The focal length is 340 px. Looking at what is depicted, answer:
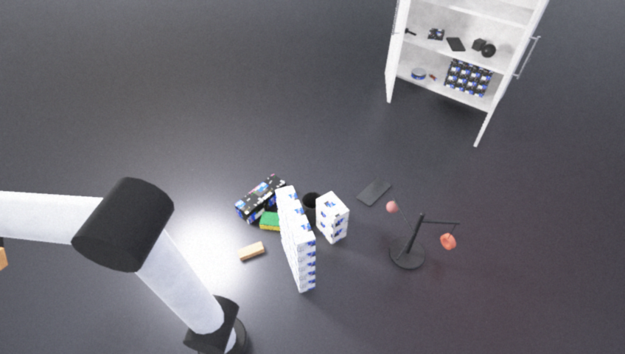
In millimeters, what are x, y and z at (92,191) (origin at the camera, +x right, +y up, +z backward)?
(-921, -60, -1424)

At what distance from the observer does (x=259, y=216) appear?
133.4 cm

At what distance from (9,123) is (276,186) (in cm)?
147.8

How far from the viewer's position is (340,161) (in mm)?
1536

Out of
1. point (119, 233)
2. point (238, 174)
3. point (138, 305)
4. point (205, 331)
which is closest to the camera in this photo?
point (119, 233)

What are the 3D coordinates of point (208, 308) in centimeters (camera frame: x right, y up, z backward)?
(-24.2, -30.8, -79.7)

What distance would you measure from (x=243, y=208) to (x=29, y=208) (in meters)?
0.732

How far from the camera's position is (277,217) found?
129.1cm

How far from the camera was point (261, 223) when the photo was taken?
4.177 feet

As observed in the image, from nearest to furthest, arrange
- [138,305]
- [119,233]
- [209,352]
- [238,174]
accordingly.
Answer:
[119,233] < [209,352] < [138,305] < [238,174]

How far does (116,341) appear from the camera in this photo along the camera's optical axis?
1028 mm

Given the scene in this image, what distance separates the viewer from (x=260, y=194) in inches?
52.06

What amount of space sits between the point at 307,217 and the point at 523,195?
35.41 inches

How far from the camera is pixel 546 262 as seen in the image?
119.8cm

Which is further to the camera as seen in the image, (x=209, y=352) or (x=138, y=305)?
(x=138, y=305)

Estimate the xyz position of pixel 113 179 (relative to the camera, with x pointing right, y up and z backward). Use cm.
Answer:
(-85.7, -1.1, -146.8)

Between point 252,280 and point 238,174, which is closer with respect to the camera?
point 252,280

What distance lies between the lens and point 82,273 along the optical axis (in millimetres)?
1176

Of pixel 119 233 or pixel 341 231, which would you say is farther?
pixel 341 231

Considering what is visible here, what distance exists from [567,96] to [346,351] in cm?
183.6

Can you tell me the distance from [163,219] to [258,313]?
622 millimetres

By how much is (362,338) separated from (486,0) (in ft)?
5.305

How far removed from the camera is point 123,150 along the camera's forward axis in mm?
1589
